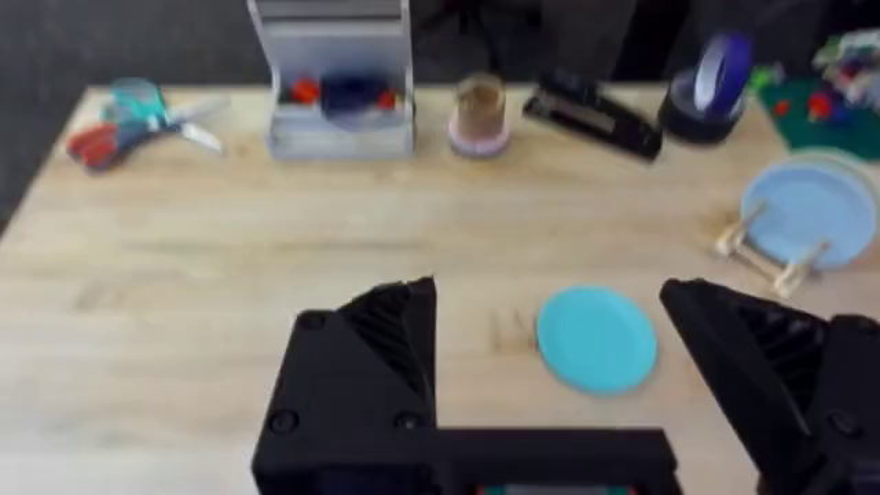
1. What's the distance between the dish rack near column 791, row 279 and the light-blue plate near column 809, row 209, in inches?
Around 3.0 inches, point to point.
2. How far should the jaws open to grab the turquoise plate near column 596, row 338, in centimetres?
Maybe 11.6 centimetres.
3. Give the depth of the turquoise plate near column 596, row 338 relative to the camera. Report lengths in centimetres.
The turquoise plate near column 596, row 338 sits about 49.5 centimetres away.
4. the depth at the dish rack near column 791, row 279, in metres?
0.519 metres from the camera.
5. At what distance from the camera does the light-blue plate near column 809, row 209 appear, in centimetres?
Maybe 49.0 centimetres.
